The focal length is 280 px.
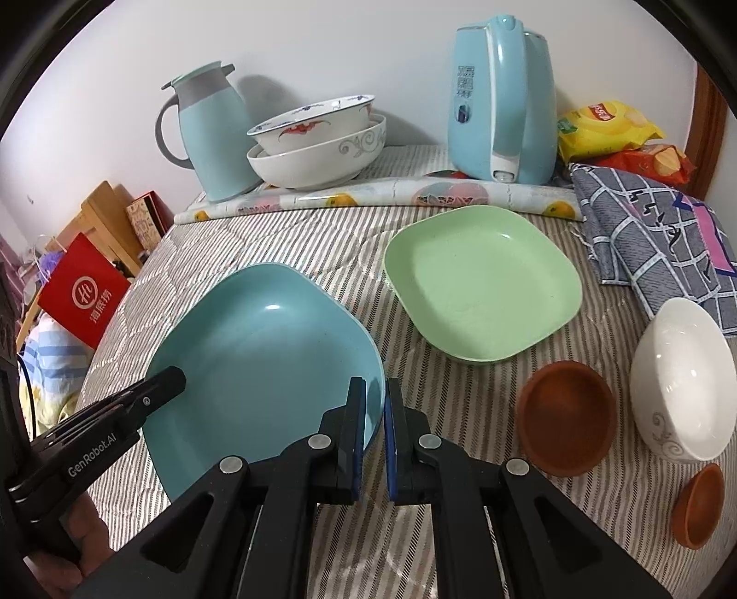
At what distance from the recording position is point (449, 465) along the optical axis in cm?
6.6

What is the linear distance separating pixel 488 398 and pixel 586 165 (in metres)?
0.259

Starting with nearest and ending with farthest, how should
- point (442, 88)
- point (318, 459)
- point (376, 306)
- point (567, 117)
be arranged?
point (318, 459) < point (376, 306) < point (567, 117) < point (442, 88)

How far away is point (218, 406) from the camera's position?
0.502ft

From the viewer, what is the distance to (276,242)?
30.3cm

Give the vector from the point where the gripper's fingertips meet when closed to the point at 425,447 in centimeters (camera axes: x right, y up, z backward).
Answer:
(1.3, -0.1, 5.5)

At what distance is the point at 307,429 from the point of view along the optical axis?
0.133m

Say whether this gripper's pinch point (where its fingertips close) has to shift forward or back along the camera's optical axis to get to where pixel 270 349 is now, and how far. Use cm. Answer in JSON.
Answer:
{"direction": "forward", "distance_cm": 3.5}

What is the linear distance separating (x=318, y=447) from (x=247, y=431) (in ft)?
0.309

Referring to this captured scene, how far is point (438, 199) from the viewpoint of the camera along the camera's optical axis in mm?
273

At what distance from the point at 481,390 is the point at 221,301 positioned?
186mm

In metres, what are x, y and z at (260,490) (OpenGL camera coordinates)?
(-0.031, -0.047, -0.061)

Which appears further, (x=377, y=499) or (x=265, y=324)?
(x=265, y=324)

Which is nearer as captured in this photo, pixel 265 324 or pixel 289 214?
pixel 265 324

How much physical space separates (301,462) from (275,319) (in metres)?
0.120

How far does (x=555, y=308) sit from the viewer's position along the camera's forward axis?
192mm

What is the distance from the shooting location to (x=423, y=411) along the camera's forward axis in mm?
177

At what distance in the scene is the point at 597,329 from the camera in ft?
0.591

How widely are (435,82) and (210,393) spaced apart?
18.33 inches

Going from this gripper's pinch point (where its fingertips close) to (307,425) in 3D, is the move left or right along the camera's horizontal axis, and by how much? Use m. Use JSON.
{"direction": "left", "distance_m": 0.036}

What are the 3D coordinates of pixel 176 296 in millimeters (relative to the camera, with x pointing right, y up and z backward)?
(-250, 24, -294)

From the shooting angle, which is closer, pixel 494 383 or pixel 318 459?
pixel 318 459

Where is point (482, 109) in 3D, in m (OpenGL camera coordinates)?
(0.111, 0.213, -0.223)

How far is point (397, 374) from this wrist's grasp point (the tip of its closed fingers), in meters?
0.067

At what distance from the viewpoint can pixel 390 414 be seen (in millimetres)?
92

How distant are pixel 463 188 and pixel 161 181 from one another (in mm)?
739

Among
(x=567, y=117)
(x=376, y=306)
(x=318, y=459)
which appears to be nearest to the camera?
(x=318, y=459)
